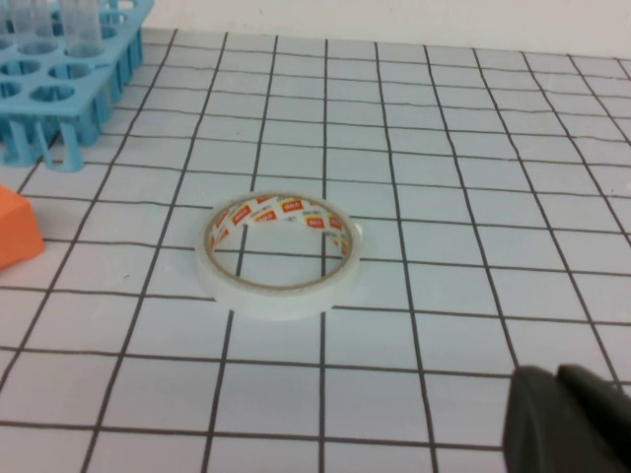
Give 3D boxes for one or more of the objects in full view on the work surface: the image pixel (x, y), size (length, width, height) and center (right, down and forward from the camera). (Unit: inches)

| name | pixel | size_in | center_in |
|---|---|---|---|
| white tape roll | [239, 295] | [3.4, 3.4, 0.7] | [-0.8, 0.4, 13.1] |

